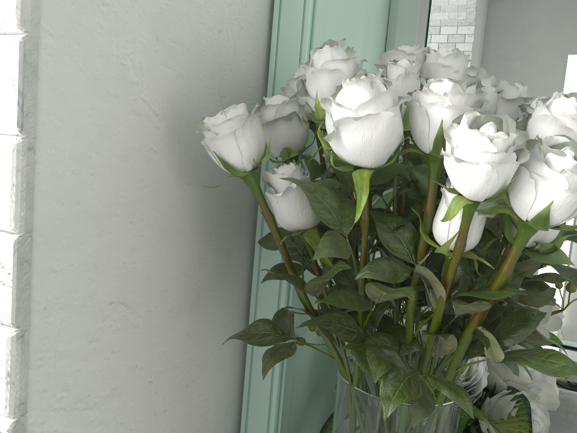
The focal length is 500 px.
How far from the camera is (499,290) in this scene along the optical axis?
15.4 inches

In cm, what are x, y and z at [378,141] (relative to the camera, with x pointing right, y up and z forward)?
(7, 4, 36)

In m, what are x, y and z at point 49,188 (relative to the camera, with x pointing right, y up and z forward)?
(-0.17, 0.00, 0.36)

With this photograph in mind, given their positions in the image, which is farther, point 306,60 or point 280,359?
point 306,60

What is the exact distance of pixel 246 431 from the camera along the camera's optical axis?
0.70 metres

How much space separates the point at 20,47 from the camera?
12.8 inches

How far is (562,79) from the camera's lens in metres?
0.90

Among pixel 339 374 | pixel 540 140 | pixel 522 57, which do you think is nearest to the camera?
pixel 540 140

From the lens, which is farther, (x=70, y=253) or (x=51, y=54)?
(x=70, y=253)

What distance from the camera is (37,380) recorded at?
1.21 feet

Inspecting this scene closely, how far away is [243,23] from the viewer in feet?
1.93

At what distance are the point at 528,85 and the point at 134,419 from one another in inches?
33.4

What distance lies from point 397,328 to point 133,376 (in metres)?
0.26

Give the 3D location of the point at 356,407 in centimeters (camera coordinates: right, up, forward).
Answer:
(7, -21, 49)

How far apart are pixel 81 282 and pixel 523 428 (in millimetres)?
529

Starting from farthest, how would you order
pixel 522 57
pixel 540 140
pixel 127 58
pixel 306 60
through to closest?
pixel 522 57, pixel 306 60, pixel 127 58, pixel 540 140

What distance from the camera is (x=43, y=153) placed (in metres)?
0.35

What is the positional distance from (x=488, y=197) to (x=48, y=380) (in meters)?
0.35

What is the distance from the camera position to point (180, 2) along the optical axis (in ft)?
1.55

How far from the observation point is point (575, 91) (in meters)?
0.89

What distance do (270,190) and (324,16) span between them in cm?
31

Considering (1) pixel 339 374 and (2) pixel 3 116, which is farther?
(1) pixel 339 374

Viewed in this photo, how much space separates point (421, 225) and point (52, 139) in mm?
289
